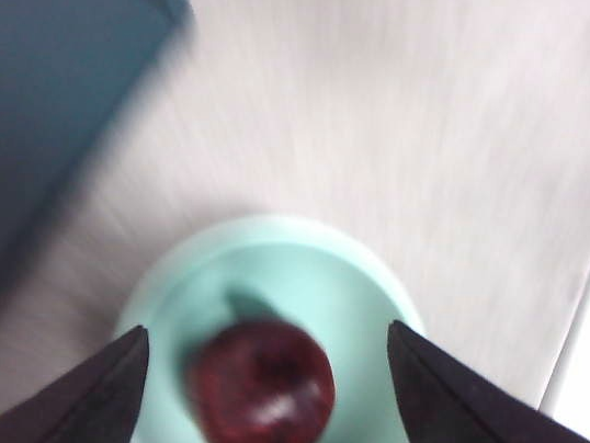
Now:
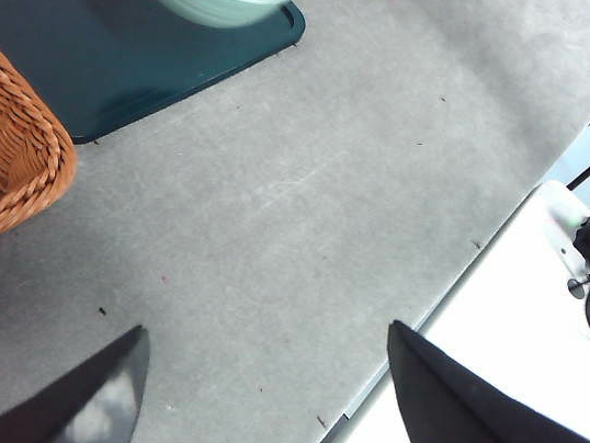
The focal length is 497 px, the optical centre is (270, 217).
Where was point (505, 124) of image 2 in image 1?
[573, 33]
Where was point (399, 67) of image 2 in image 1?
[375, 10]
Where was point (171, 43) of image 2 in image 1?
out of view
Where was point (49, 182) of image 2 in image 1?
out of view
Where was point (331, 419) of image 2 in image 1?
out of view
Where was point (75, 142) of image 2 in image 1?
out of view
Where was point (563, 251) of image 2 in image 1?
out of view
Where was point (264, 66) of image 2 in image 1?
[149, 125]
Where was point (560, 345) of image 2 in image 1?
out of view
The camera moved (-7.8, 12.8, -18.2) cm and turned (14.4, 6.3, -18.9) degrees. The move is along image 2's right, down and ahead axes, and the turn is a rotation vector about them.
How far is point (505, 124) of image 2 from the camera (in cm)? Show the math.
In image 1: (573, 33)
Lens distortion: small
Without the rotation = (573, 33) rotated by (-14.4, -6.3, 18.9) degrees = (514, 258)
Shift in y = 258 - 124 = 134 px
Pixels from centre = 258 - 217 = 41 px
Depth = (focal length * move down - pixels from centre * move ahead) / shift = (497 * 12.8 - 41 * (-18.2)) / 134 = (6361.6 - (-746.2)) / 134 = 7107.8 / 134 = 53.0 cm
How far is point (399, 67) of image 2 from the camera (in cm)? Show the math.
In image 1: (375, 10)
Lens distortion: small
Without the rotation = (375, 10) rotated by (-14.4, -6.3, 18.9) degrees = (352, 178)
Shift in y = 178 - 67 = 111 px
Pixels from centre = 178 - 217 = -39 px
Depth = (focal length * move down - pixels from centre * move ahead) / shift = (497 * 12.8 - (-39) * (-18.2)) / 111 = (6361.6 - 709.8) / 111 = 5651.8 / 111 = 50.9 cm
